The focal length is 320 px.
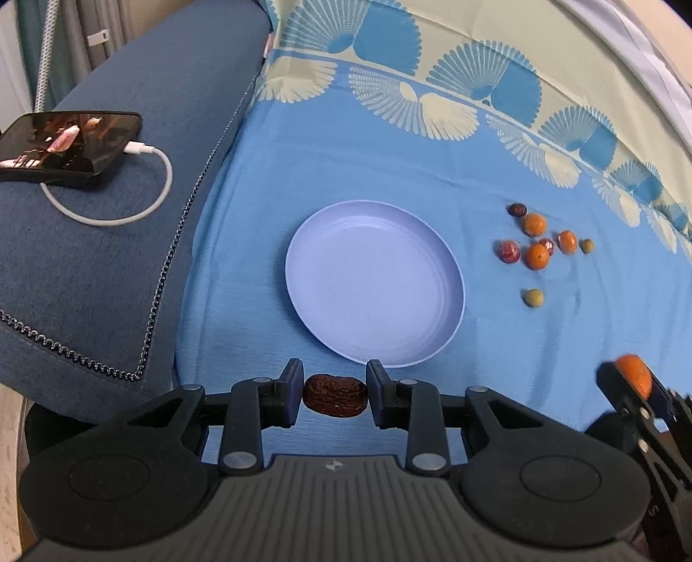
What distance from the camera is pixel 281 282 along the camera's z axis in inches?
12.94

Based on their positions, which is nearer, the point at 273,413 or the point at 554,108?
the point at 273,413

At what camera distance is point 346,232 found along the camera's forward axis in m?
0.366

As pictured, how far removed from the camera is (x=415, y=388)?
0.332 feet

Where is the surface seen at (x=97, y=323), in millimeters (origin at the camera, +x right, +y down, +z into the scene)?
(-163, 24, 174)

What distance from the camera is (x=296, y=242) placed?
33.1 cm

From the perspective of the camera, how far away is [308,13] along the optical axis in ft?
1.349

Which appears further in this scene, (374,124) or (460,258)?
(374,124)

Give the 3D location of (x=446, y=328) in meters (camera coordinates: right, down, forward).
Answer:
(0.116, 0.042, 0.328)

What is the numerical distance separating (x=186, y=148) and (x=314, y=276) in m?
0.189

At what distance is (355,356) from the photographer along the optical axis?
30.6 cm

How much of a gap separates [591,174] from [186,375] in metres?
0.935

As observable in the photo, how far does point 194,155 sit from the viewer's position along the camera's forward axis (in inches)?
11.66

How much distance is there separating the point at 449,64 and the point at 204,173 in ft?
1.670

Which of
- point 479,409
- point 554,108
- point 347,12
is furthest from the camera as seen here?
point 554,108

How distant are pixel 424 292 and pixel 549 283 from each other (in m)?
0.227

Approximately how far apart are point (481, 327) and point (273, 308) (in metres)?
0.238

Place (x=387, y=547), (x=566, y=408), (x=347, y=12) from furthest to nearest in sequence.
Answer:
(x=347, y=12), (x=566, y=408), (x=387, y=547)

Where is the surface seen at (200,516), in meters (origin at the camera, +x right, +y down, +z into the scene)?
(-0.023, 0.039, 0.041)

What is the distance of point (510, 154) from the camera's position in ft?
1.739

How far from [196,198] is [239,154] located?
0.106m

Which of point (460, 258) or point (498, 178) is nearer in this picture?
point (460, 258)

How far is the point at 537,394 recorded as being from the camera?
325 millimetres
